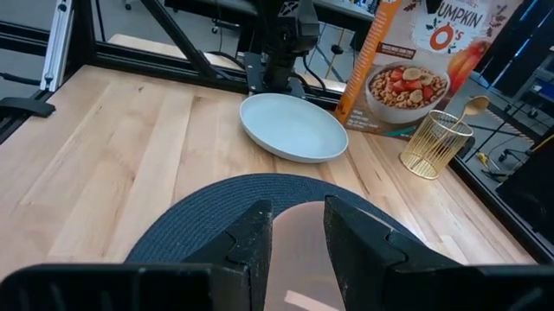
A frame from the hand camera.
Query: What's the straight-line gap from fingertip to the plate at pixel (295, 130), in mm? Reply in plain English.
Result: I estimate 415 millimeters.
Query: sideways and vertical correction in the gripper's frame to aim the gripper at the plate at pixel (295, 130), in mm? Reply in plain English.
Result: Go 29 millimeters to the right and 80 millimeters down.
